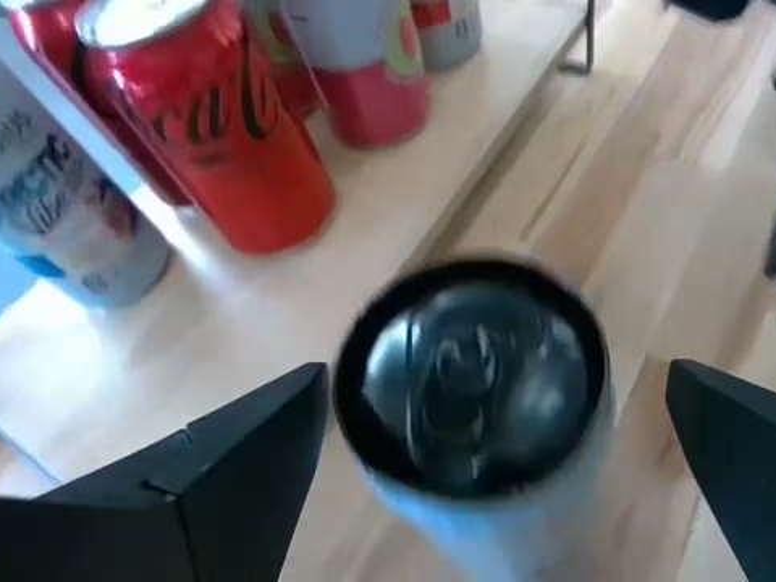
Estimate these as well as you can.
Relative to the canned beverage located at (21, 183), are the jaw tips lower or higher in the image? lower
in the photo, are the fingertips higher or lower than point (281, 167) lower
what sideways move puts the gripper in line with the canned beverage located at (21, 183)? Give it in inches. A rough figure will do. 7 in to the left
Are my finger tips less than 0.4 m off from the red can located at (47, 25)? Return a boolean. true
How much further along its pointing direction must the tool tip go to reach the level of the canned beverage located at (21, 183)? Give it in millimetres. about 119 mm
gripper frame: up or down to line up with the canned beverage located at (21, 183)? up
